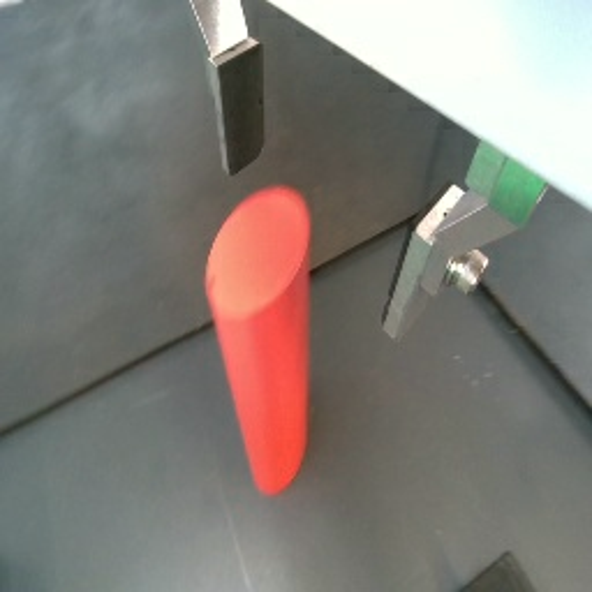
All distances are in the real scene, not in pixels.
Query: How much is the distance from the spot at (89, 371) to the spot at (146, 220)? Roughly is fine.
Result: I get 10 cm.
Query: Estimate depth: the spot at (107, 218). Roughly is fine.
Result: Approximately 27 cm.
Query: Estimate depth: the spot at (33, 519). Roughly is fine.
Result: About 24 cm from the camera.
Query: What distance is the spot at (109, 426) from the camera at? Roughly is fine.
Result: I'd estimate 27 cm.
